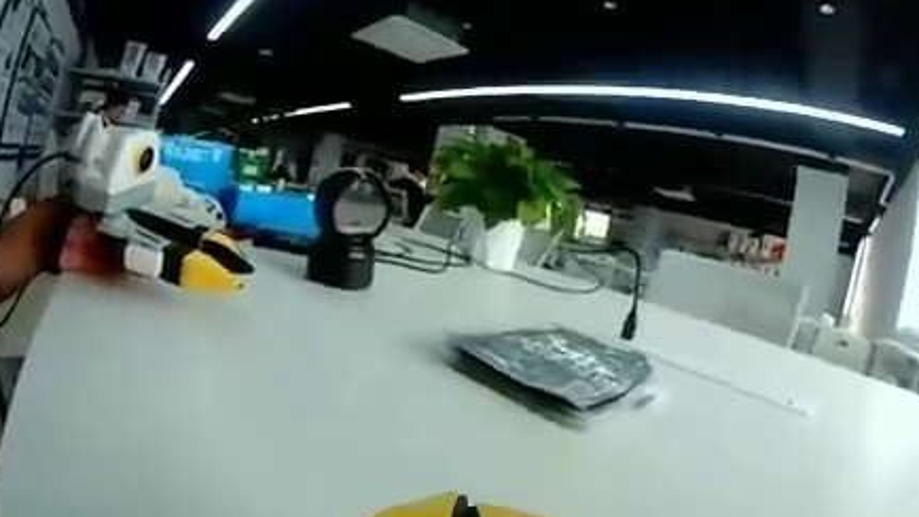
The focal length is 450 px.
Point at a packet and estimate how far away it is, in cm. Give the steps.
Location: (555, 365)
Edges: (460, 334), (635, 387)
Span in the image = sqrt((635 - 460)**2 + (387 - 334)**2) = 183 px
Real span ~ 14.6 cm
Depth = focal length * real span / span in the image = 450 * 14.6 / 183 = 35.9 cm
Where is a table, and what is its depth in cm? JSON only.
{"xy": [206, 460], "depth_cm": 14.1}
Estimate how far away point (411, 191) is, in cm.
434.6
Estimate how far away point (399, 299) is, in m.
0.501
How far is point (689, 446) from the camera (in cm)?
26.1
